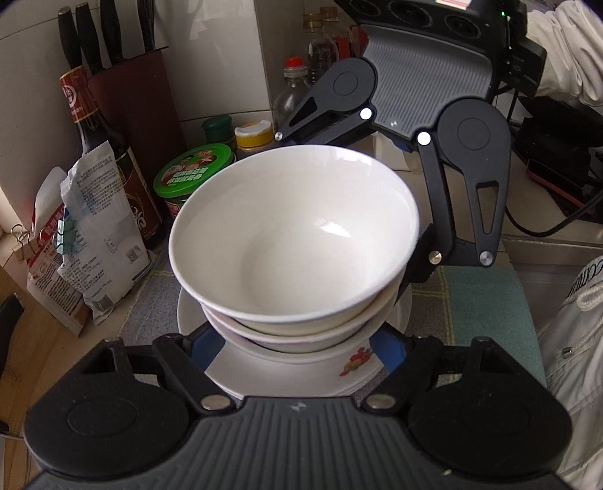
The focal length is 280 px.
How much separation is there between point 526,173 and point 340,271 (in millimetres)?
508

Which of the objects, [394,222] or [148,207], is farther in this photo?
[148,207]

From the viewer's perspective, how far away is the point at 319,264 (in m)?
0.150

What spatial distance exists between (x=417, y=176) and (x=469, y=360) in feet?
1.182

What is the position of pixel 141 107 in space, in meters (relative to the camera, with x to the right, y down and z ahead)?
(-0.192, -0.179, 0.271)

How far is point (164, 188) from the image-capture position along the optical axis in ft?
0.934

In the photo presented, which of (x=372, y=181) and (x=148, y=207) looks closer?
(x=372, y=181)

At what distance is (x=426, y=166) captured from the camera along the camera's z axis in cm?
12.7

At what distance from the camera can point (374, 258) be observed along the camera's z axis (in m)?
0.140

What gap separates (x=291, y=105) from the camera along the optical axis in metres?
0.313

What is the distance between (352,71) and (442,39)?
0.203 feet

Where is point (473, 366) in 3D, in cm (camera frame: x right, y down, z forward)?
(5.9, 3.8, 7.5)

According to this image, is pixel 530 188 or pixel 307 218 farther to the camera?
pixel 530 188

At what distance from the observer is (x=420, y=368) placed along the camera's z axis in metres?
0.076

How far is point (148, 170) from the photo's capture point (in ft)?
0.996

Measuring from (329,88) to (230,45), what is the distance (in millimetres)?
230

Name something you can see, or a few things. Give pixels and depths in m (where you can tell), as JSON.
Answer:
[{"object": "red label", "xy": [79, 95]}, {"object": "knife block", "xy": [128, 98], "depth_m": 0.249}, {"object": "green-lidded jar", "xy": [194, 170], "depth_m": 0.296}]

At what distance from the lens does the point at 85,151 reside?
219mm
